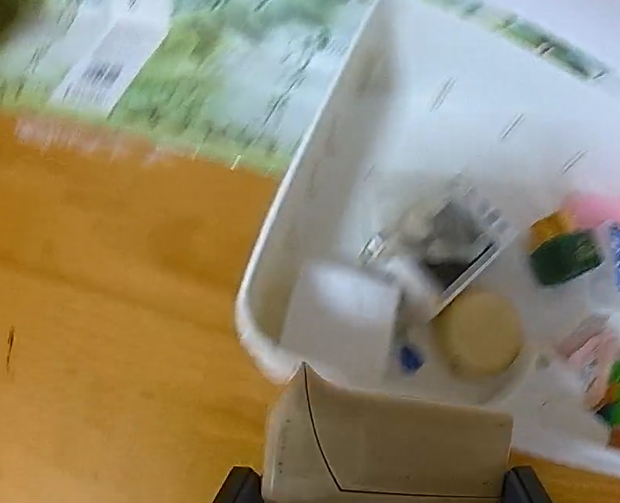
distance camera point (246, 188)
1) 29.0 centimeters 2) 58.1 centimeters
1) 29.0 centimeters
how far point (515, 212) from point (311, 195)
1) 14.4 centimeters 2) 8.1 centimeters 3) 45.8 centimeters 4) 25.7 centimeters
1) 14.4 centimeters
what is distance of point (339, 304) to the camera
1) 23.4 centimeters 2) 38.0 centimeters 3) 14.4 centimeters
1) 23.4 centimeters
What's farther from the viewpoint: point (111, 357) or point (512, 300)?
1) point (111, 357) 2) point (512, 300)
2) point (512, 300)
